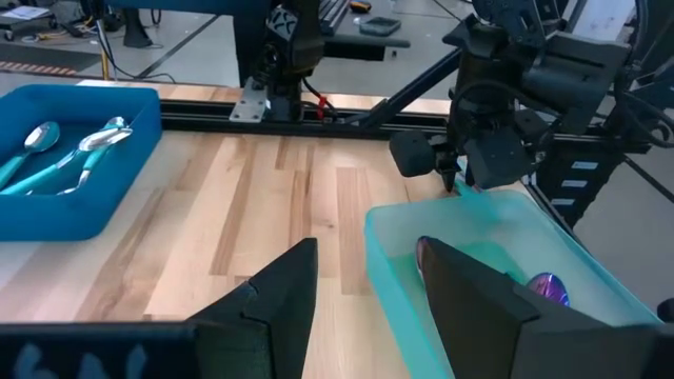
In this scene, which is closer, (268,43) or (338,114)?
(268,43)

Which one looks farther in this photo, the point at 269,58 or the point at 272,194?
the point at 269,58

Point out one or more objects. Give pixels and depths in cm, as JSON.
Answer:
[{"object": "green mat", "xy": [392, 227], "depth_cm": 34.1}]

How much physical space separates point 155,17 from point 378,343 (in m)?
5.07

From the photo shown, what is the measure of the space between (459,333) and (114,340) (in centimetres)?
7.1

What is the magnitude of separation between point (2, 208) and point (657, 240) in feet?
8.15

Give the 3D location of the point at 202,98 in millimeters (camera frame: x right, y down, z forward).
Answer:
(-253, -174, 627)

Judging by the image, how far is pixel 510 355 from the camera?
61 mm

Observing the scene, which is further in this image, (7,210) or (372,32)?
(372,32)

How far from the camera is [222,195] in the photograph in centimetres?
42.7

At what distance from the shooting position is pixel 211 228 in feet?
1.25

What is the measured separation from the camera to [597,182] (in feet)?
2.06

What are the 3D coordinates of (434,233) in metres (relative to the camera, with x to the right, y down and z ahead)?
(0.102, 0.044, 0.368)

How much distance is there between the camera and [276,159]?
501 mm

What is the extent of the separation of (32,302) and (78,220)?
0.260ft

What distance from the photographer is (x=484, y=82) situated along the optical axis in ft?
1.05

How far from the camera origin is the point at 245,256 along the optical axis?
35.6cm

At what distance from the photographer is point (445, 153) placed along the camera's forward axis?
39.8 cm
